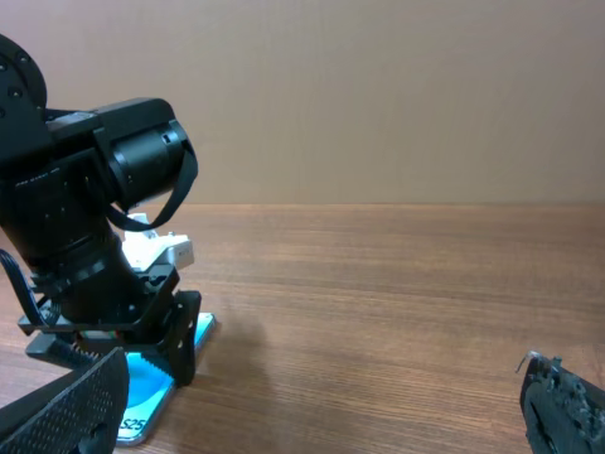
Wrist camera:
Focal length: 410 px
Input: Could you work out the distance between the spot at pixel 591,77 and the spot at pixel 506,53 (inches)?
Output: 4 in
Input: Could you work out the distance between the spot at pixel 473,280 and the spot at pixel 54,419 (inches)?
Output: 17 in
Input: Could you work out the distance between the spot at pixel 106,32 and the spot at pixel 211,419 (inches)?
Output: 25 in
